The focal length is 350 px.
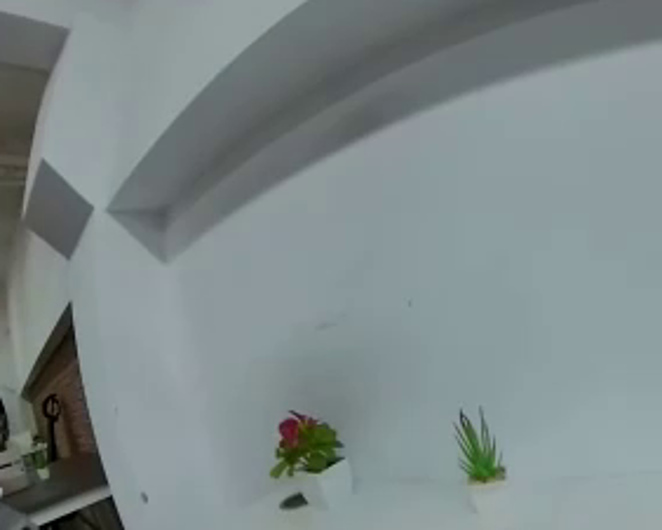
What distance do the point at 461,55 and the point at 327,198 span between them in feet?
1.049

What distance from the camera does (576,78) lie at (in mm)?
397

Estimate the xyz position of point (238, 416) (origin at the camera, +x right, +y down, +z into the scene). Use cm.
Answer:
(-23.3, 33.7, 82.2)

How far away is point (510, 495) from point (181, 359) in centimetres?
92.1

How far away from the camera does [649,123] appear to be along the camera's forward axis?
1.072 ft

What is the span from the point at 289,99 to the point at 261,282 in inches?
14.30

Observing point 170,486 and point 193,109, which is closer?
point 193,109

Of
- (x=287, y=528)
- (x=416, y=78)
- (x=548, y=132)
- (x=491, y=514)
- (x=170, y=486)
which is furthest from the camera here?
(x=170, y=486)

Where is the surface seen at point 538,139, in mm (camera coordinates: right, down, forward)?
(258, -184, 423)

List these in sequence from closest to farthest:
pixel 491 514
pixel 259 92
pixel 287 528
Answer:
1. pixel 491 514
2. pixel 287 528
3. pixel 259 92

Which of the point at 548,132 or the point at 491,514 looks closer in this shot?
the point at 491,514

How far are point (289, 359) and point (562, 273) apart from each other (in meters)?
0.517

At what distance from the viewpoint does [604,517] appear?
227 mm

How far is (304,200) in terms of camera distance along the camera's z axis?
2.311ft

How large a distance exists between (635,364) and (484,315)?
0.694 ft

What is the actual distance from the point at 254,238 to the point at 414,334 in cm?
42.5

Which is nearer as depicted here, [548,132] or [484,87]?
[548,132]

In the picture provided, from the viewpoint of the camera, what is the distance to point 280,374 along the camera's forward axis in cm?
71.9

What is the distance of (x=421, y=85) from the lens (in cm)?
56.1

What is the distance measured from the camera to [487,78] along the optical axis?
0.486 meters

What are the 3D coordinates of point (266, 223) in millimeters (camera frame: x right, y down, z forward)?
(-130, -83, 773)

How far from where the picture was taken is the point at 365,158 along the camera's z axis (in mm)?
616

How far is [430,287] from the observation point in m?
0.506
